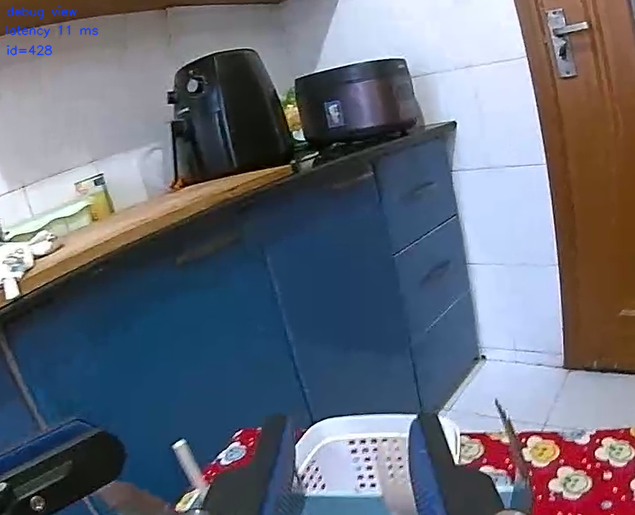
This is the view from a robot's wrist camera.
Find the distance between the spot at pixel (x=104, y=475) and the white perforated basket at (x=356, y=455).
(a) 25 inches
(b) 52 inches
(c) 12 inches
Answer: (c)
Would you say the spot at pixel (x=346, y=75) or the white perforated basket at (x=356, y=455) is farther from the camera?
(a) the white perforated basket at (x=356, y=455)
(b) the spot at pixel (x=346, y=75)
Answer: (b)
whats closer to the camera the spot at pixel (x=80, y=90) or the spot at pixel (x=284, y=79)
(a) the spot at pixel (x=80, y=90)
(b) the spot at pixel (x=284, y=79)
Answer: (a)
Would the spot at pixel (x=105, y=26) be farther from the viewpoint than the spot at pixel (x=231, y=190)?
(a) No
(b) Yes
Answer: (b)
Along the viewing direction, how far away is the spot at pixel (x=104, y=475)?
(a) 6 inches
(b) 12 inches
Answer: (a)
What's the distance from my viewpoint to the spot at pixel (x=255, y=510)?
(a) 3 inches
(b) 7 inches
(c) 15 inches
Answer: (a)
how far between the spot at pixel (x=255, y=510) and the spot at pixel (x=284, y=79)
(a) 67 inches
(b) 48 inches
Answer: (a)
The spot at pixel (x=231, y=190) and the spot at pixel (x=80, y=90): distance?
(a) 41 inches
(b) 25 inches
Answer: (b)
